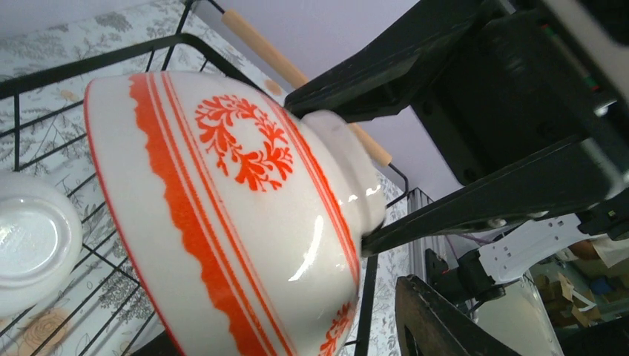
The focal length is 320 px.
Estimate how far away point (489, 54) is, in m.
0.121
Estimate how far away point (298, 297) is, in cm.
7.4
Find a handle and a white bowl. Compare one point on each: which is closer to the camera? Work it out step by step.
Handle: at (241, 27), depth ≈ 34.5 cm
White bowl: at (40, 222), depth ≈ 22.5 cm
Depths: 22.5 < 34.5
Closer to the camera: white bowl
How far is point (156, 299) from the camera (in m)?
0.061
